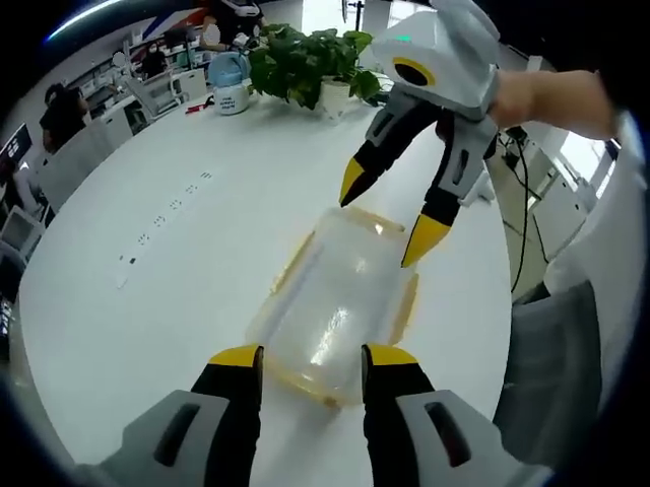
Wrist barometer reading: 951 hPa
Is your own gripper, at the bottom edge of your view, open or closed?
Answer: It's open
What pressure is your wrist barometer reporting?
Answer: 951 hPa
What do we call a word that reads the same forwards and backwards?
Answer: A word that reads the same in both directions is called a palindrome.
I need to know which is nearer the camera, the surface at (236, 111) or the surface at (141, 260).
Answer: The surface at (141, 260).
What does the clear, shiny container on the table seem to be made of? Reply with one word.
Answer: Plastic
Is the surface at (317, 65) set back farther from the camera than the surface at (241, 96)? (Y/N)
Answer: N.
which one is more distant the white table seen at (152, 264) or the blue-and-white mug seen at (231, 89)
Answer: The blue-and-white mug.
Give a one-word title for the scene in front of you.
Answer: Workspace
